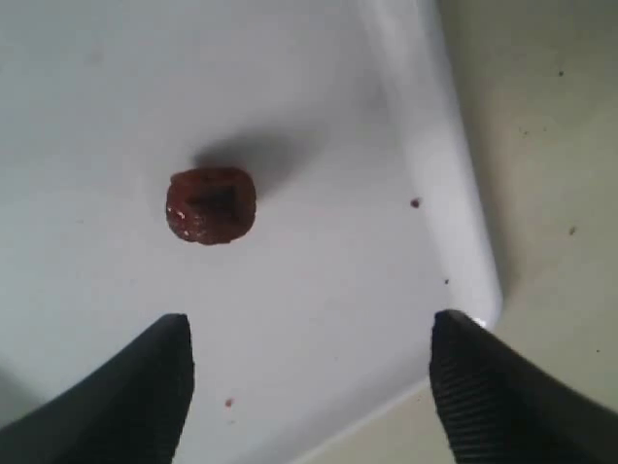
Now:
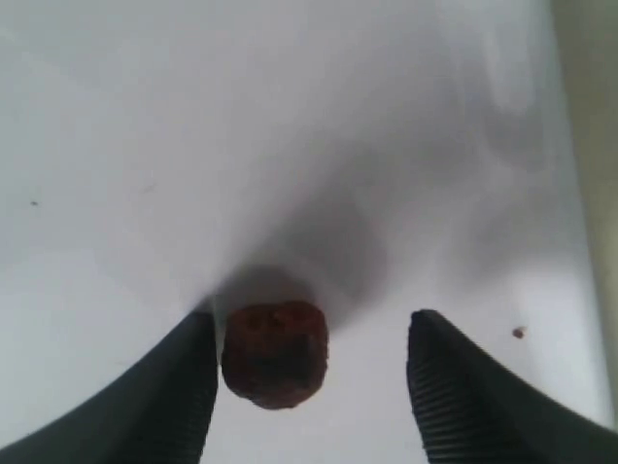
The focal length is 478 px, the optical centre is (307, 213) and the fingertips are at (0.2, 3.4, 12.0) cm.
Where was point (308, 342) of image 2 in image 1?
[235, 191]
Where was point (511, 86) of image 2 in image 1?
out of view
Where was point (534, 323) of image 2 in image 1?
[428, 193]
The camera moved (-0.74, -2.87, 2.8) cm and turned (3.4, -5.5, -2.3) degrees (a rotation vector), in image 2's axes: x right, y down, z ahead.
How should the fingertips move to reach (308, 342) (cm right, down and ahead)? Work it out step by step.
Same point in image 1: (235, 191)
Lens distortion: small
Without the rotation = (235, 191) rotated by (-3.4, 5.5, 2.3) degrees = (282, 218)
Shift in y = 218 − 342 = -124 px
Pixels from centre = 218 − 213 = 5 px
Depth = (focal length × move down − pixels from centre × move ahead) / shift = (478 × (-2.87) − 5 × 2.8) / (-124) = (-1371.86 − 14) / (-124) = -1385.86 / (-124) = 11.2 cm
Right of the camera = (x − centre x) × depth / focal length = (308 − 307) × 11.2 / 478 = 0.0 cm
Down from the camera = (y − centre y) × depth / focal length = (342 − 213) × 11.2 / 478 = 3.0 cm
Offset = (right, down, depth) − fingertips = (0.0, 3.0, 11.2) − (0.2, 3.4, 12.0) = (-0.2, -0.4, -0.8) cm
Between the fingers? yes
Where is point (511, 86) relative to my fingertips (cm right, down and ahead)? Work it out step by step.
Same point in image 1: out of view, so can't triangulate
Depth by eye ≈ 11.3 cm
Right of the camera = (x − centre x) × depth / focal length = (511 − 307) × 11.3 / 478 = 4.8 cm
Down from the camera = (y − centre y) × depth / focal length = (86 − 213) × 11.3 / 478 = -3.0 cm
Offset = (right, down, depth) − fingertips = (4.8, -3.0, 11.3) − (0.2, 3.4, 12.0) = (4.6, -6.4, -0.7) cm
Between the fingers? no
